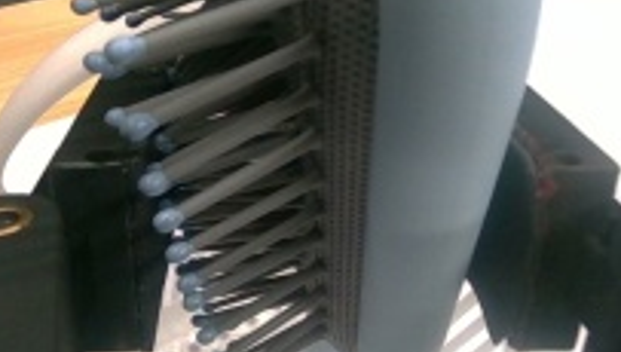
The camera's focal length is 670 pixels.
Prompt: Is the distance from the camera to the point at (x=301, y=44) greater than the distance to the point at (x=22, y=26)? Reply YES or NO.
Response: NO

Prompt: What's the z-distance of the hairbrush seen at (x=435, y=96) from the camera? Tell me briefly.
Response: About 70 millimeters.

Prompt: Based on this photo, what's the distance between the point at (x=19, y=277) and the hairbrush seen at (x=435, y=96)? Answer in a sentence.
Response: I'd say 47 millimeters.

Prompt: How far does the point at (x=22, y=26) sit from the point at (x=353, y=194)? Tell me briefly.
Response: Roughly 301 millimeters in a straight line.

Prompt: Camera distance of the point at (x=497, y=96)? Answer in a sentence.
Response: It's 71 millimeters away.

Prompt: For this image, determine the depth of the point at (x=19, y=277). Answer in a sentence.
Response: The depth is 68 millimeters.

Prompt: The point at (x=353, y=194) is how far from the camera? Tell me briefly.
Response: 82 millimeters or so.

